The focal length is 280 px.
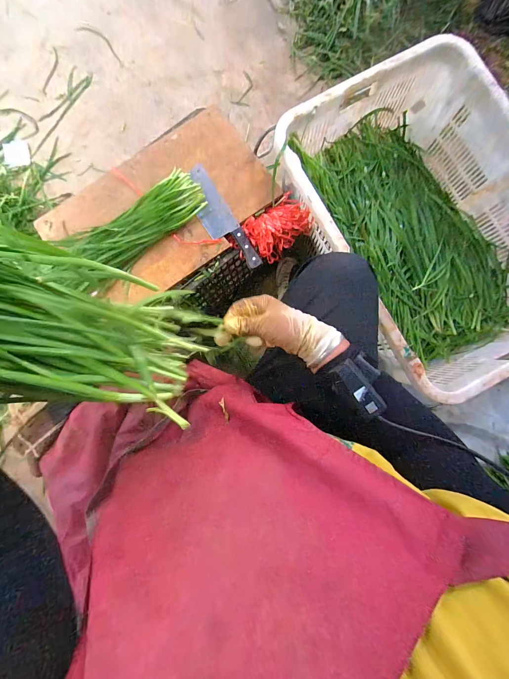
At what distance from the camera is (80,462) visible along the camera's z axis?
0.371m

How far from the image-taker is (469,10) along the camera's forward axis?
3.183 feet

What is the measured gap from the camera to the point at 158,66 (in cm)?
96.6

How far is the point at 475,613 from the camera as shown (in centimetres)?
16.0

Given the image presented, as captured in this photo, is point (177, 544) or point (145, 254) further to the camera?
point (145, 254)

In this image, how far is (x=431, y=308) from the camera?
702 millimetres

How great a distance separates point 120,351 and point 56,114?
46.68 inches

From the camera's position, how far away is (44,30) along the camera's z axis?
0.945 m

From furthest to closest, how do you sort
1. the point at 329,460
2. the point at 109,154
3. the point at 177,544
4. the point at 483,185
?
the point at 109,154 → the point at 483,185 → the point at 329,460 → the point at 177,544

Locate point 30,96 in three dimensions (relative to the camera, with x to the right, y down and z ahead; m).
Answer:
(-0.757, -0.822, 0.934)

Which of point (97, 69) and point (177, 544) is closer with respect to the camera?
point (177, 544)

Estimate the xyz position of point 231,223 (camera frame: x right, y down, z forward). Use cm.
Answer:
(-5.2, -26.1, 62.3)

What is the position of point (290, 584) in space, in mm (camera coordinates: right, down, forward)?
(23, 158, 178)

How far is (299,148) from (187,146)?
25.5 cm

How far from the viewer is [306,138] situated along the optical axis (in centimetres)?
65.4

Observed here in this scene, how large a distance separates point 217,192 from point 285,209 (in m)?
0.161

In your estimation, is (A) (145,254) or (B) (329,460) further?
(A) (145,254)

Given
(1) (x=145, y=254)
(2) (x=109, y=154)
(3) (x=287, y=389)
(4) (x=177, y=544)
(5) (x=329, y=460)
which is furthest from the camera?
(2) (x=109, y=154)

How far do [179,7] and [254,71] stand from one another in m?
0.364

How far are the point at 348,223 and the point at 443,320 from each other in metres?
0.349

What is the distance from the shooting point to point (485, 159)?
0.680 metres

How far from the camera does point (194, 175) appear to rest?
0.623 meters

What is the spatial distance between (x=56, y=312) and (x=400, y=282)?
71.9 cm
